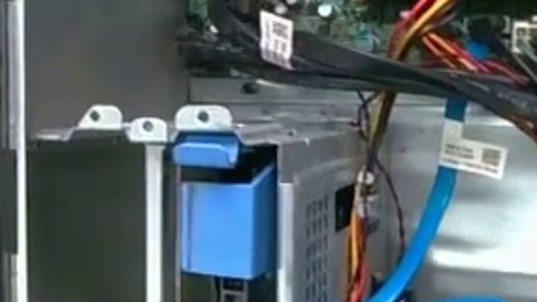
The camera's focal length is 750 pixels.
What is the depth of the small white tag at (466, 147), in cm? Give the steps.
True size: about 2.3 cm
Edges: (442, 141), (506, 157)
Apparent size = sqrt((506 - 442)^2 + (157 - 141)^2) = 66 px
Distance = focal length * true size / apparent size = 750 * 2.3 / 66 = 26.1 cm
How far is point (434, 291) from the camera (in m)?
0.340
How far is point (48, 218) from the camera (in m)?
0.259
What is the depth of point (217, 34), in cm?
32.1
